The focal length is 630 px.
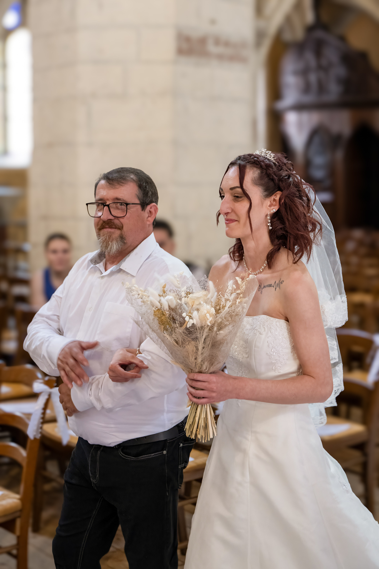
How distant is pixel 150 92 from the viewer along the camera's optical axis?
5.34 meters

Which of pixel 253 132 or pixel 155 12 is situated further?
pixel 253 132

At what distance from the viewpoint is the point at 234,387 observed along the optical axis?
174 cm

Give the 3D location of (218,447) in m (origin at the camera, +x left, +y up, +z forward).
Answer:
(-0.09, -0.53, 2.04)

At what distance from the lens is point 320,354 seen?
182 cm

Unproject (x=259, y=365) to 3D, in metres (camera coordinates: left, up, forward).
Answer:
(-0.22, -0.25, 1.97)

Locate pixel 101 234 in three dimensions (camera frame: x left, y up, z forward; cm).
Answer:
(28, 16, 200)

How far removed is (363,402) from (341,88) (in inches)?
529

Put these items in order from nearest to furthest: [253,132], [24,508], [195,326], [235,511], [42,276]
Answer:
[195,326] < [235,511] < [24,508] < [42,276] < [253,132]

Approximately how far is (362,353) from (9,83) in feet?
43.5

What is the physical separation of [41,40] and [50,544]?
14.0 ft

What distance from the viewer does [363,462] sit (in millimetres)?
3582

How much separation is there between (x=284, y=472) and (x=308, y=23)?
16.0 metres

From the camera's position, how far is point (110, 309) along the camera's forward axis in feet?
6.41

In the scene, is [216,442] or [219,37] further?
[219,37]

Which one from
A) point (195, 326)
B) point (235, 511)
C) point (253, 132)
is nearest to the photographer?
point (195, 326)

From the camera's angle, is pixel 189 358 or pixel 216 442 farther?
pixel 216 442

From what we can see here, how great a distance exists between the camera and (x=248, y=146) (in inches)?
235

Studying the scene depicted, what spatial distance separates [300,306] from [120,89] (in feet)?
13.1

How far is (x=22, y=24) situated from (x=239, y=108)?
11.9 metres

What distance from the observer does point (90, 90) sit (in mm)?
5336

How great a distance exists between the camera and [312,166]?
1656cm

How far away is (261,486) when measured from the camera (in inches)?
74.9
